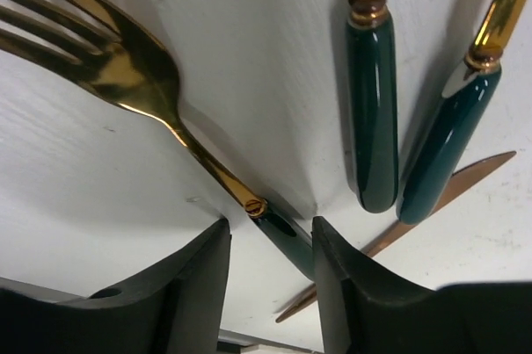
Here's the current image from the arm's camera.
For the copper knife blade @ (479, 170) to get to the fork @ (132, 72), it must be dragged across the image to the left.
The vertical direction in the picture that takes the fork @ (132, 72) to the copper knife blade @ (479, 170) is down.
Relative to the fork @ (132, 72), the copper knife blade @ (479, 170) in camera depth is farther.
